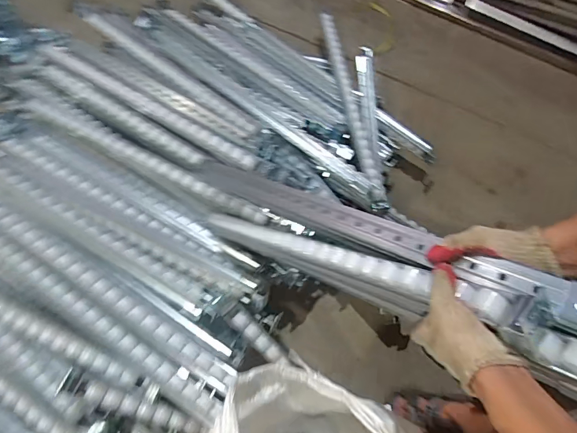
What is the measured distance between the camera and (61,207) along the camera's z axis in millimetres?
1056

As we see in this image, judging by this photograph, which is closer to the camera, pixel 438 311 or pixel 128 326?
pixel 438 311

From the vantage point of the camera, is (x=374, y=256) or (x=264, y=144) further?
(x=264, y=144)

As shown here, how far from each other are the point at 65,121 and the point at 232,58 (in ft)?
1.901

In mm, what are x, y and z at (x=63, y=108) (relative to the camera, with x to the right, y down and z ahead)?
(-666, -322, 1304)

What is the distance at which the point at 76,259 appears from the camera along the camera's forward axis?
1.001 m

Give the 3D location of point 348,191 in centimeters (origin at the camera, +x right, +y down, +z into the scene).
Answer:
(18.0, -7.3, 121.8)

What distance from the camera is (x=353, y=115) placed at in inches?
52.03

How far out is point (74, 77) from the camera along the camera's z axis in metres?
1.290

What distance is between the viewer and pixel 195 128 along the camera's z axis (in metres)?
1.112

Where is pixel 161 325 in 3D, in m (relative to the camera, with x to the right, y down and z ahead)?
(-0.267, 0.229, 0.905)

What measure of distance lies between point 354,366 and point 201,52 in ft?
3.779

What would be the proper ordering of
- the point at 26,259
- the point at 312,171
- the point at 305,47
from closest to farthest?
the point at 26,259
the point at 312,171
the point at 305,47

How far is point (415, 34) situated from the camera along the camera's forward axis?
159.2 cm

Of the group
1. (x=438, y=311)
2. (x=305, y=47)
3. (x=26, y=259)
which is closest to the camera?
(x=438, y=311)

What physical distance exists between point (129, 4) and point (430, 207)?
1547mm

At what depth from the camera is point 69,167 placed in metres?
1.154

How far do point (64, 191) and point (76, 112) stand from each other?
32.1 cm

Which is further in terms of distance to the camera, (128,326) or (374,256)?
(128,326)

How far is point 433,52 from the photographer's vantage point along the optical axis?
1559mm

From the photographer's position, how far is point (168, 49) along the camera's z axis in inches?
53.87

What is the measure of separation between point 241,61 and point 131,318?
37.24 inches

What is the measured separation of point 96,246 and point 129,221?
0.094m
